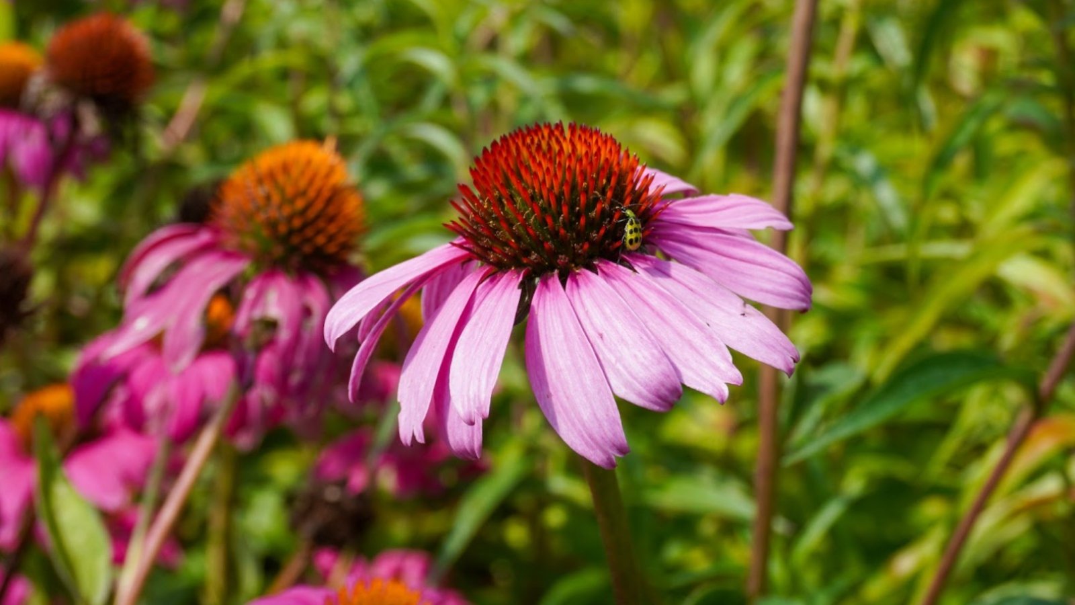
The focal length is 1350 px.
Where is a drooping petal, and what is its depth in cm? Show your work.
Pixel: (571, 379)
Edge pixels: (539, 282), (605, 467)
Apparent size = sqrt((605 - 539)^2 + (467 - 282)^2) = 196 px
Actual size: about 3.1 cm
Depth = focal length * actual size / apparent size = 1350 * 3.1 / 196 = 21.4 cm
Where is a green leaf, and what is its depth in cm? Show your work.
Pixel: (906, 394)
Edge pixels: (784, 459), (992, 355)
Apparent size = sqrt((992 - 784)^2 + (459 - 355)^2) = 233 px
Actual size: about 4.6 cm
Depth = focal length * actual size / apparent size = 1350 * 4.6 / 233 = 26.7 cm
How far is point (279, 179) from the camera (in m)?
0.333
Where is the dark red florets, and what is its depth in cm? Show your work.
Pixel: (551, 199)
Edge pixels: (449, 225), (650, 178)
Apparent size = sqrt((650 - 449)^2 + (225 - 178)^2) = 206 px
Actual size: about 3.8 cm
Depth = focal length * actual size / apparent size = 1350 * 3.8 / 206 = 24.9 cm
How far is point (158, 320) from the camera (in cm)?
30.1
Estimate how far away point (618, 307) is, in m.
0.220
